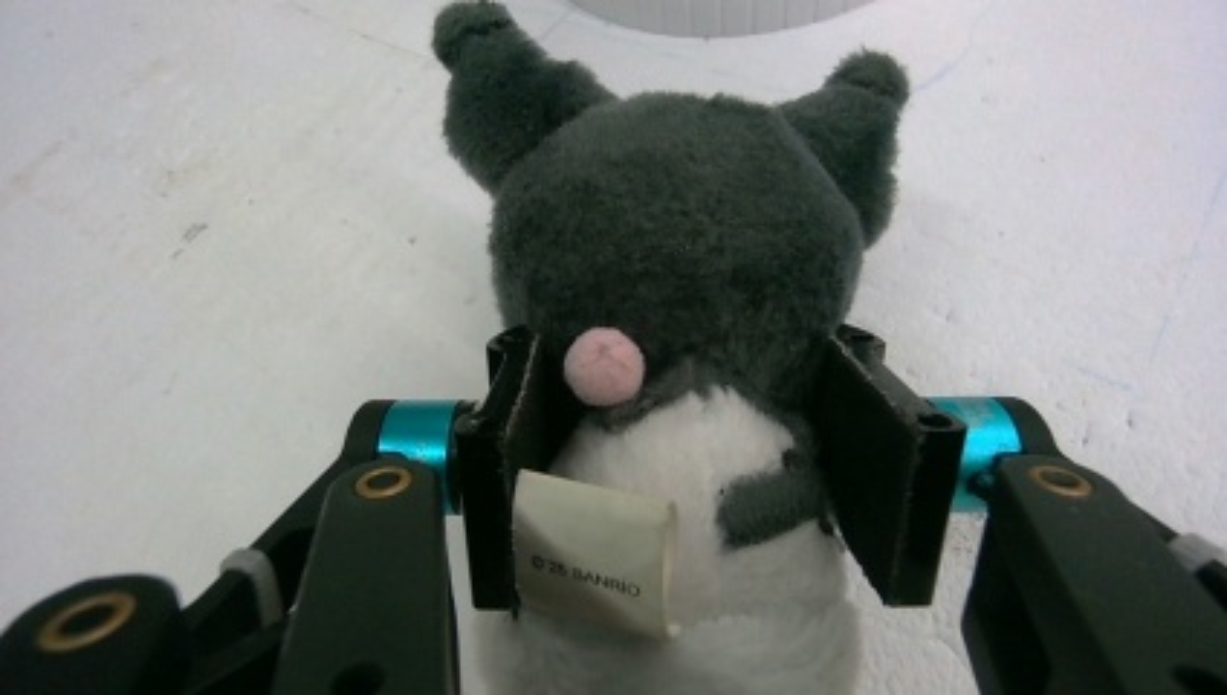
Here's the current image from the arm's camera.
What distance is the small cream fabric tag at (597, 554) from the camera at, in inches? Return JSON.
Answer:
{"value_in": 2.7}
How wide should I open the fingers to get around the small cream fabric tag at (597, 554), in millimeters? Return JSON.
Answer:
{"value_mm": 19}
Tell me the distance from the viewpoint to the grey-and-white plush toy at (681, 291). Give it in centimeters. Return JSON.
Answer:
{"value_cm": 7.2}
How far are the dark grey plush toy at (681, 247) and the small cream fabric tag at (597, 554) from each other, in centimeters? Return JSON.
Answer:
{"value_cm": 3.5}
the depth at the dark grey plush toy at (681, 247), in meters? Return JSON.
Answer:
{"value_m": 0.071}
